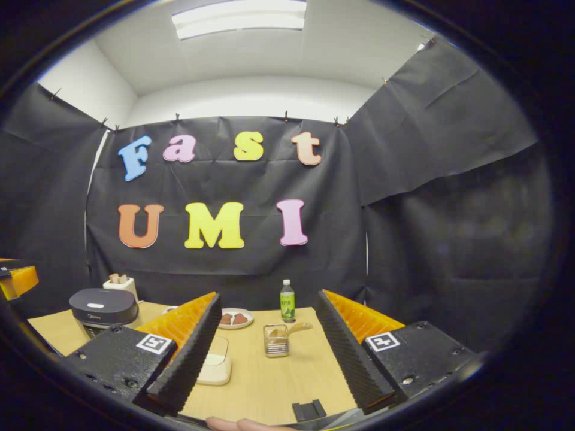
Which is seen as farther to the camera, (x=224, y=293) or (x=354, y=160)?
(x=354, y=160)

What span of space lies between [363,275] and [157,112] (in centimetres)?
248.1

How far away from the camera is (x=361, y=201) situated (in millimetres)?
1154

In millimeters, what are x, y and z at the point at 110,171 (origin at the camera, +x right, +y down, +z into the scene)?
(-1187, -359, 846)

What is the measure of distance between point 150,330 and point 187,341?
2.4 centimetres

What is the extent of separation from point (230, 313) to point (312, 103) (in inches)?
83.08

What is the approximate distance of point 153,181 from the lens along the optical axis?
0.966 meters

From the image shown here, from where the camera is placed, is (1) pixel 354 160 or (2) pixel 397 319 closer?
(2) pixel 397 319

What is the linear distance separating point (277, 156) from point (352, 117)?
0.665 m

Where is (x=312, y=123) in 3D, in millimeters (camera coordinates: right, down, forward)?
(208, -794, 1293)

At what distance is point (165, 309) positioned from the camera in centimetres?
68.7

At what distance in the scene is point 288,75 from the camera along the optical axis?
1.758 meters

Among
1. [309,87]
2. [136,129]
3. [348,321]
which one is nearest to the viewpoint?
[348,321]

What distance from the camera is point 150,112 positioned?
1372 mm

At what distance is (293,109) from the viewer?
1.399m

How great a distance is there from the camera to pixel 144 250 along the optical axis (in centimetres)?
86.7

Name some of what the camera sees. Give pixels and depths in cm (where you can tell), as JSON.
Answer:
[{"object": "pale rice container", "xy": [213, 363]}, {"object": "cooker", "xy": [103, 308]}, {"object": "green bottle", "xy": [287, 299], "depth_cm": 71.9}, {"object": "small black clip", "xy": [309, 410]}, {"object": "wire chopstick holder", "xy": [277, 340]}, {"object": "wooden spoon", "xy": [296, 327]}]

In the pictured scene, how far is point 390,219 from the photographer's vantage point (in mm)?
921
